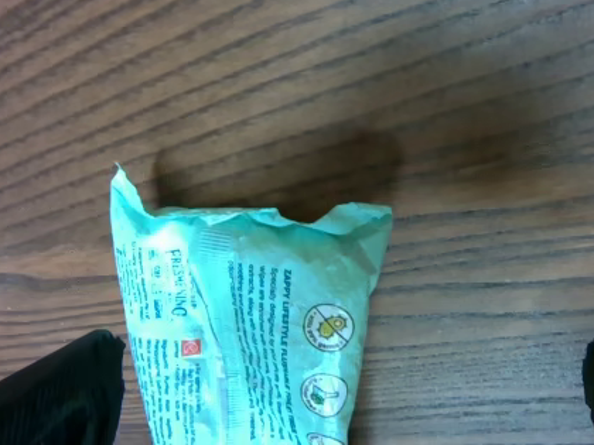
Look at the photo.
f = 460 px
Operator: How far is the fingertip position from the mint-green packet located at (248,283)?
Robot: 3.9 centimeters
